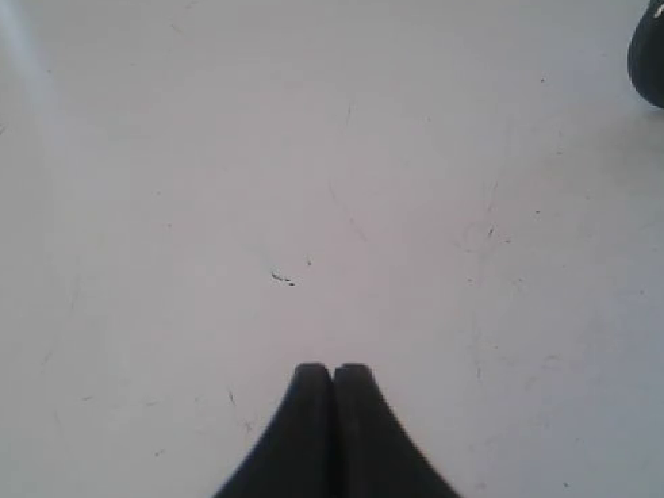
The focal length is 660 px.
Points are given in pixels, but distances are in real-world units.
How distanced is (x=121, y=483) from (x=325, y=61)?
330mm

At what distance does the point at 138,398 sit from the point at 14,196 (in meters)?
0.176

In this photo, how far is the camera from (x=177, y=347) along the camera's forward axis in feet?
0.974

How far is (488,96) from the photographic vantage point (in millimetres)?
435

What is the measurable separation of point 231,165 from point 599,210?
8.13 inches

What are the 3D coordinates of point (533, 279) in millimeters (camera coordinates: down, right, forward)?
(14, 95, 316)

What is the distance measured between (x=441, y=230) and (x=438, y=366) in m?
0.086

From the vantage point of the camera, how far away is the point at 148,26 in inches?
21.47

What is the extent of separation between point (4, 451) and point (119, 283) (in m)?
0.093

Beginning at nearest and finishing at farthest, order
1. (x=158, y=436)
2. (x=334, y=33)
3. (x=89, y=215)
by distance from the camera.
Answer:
1. (x=158, y=436)
2. (x=89, y=215)
3. (x=334, y=33)

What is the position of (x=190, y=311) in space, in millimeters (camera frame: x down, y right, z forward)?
(29, -67, 312)

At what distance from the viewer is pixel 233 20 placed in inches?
21.29

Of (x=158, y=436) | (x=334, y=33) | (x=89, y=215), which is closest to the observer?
(x=158, y=436)

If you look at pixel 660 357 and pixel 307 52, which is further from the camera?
pixel 307 52

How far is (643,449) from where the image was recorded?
0.822ft

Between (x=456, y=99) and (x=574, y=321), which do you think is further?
(x=456, y=99)

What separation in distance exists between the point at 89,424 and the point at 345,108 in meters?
0.255

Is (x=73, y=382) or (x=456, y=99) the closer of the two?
(x=73, y=382)

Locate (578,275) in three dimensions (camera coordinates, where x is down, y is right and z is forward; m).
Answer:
(0.012, 0.116, 0.317)

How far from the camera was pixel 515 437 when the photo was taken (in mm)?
256

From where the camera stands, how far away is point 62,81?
1.596ft

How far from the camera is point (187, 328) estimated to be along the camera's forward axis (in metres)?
0.304

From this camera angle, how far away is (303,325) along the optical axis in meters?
0.302
